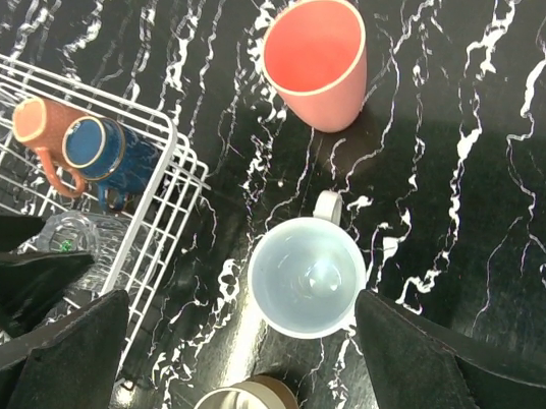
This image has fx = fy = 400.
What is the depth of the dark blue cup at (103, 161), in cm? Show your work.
True size ≈ 6.8 cm
Edge pixels: (85, 177), (136, 133)
Size in the image = √((136 − 85)² + (177 − 133)²) = 67 px
Depth = focal length × true size ÷ size in the image = 400 × 6.8 ÷ 67 = 40.6 cm
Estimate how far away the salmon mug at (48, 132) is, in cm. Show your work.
True size ≈ 7.7 cm
Edge pixels: (48, 179), (49, 99)
Size in the image = √((49 − 48)² + (179 − 99)²) = 80 px
Depth = focal length × true size ÷ size in the image = 400 × 7.7 ÷ 80 = 38.5 cm
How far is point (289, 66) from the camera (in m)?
0.334
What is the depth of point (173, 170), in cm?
44.9
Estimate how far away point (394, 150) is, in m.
0.364
